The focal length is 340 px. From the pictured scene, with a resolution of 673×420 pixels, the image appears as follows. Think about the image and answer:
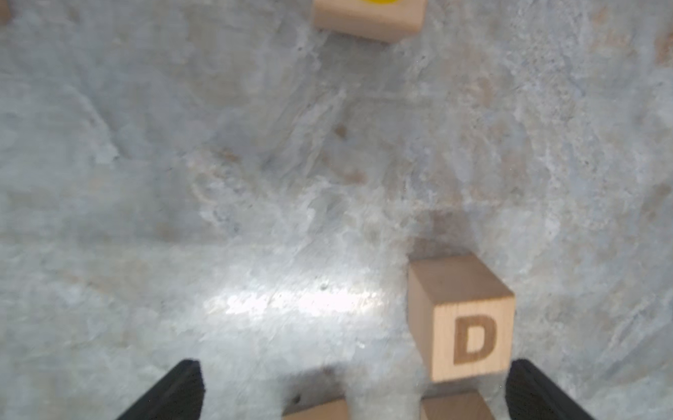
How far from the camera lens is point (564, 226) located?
0.145 metres

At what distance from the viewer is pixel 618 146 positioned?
13.6 centimetres

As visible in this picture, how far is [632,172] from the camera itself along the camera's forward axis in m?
0.140

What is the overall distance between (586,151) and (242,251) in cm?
14.5

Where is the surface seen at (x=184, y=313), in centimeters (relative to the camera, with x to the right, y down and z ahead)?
(-5.8, 3.7, 14.0)

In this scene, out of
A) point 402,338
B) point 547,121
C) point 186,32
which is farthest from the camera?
point 402,338

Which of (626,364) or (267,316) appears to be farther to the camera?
(626,364)

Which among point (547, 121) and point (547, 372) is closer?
point (547, 121)

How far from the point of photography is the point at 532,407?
0.082 meters

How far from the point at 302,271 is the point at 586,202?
0.411 ft

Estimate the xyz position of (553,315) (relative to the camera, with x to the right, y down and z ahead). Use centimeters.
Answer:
(10.3, 4.7, 16.0)

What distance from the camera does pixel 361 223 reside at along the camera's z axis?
0.135 meters

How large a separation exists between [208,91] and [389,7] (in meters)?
0.065

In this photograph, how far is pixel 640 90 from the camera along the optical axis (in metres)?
0.129

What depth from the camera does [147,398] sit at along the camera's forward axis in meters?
0.083

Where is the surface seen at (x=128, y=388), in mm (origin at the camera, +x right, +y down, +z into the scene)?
(-83, 66, 148)

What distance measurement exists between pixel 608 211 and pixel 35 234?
0.741 feet

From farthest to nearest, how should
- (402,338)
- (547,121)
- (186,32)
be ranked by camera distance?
(402,338)
(547,121)
(186,32)

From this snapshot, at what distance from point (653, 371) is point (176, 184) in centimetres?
24.9

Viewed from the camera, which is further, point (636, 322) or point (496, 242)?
point (636, 322)

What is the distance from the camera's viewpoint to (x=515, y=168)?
0.441ft

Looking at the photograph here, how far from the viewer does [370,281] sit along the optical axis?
0.144m
